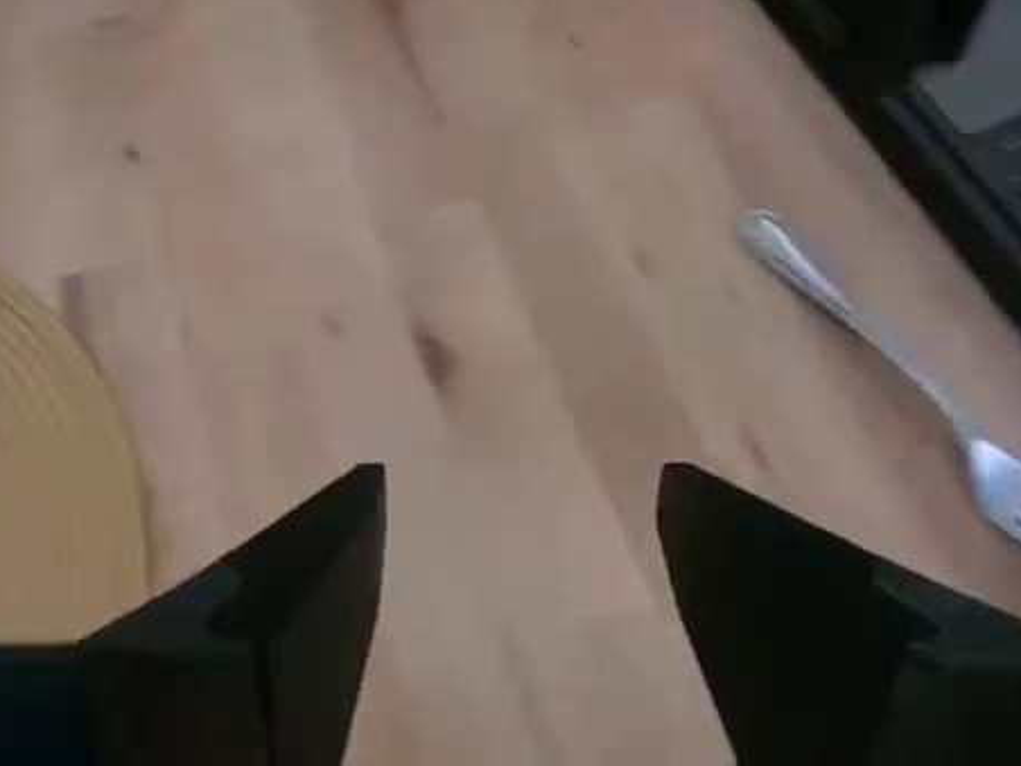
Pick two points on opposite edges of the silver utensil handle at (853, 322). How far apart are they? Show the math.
Real span ≈ 11.9 cm
Opposite edges: (745, 214), (964, 433)
Apparent span = √((964 - 745)² + (433 - 214)²) = 310 px
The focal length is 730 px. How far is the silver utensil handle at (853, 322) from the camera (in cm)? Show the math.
Depth = focal length · real span / apparent span = 730 · 11.9 / 310 = 28.0 cm
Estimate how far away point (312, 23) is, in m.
0.372
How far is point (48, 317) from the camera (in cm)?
29.1
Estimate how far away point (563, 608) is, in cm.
24.1
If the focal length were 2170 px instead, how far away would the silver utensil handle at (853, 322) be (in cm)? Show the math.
Depth = focal length · real span / apparent span = 2170 · 11.9 / 310 = 83.3 cm
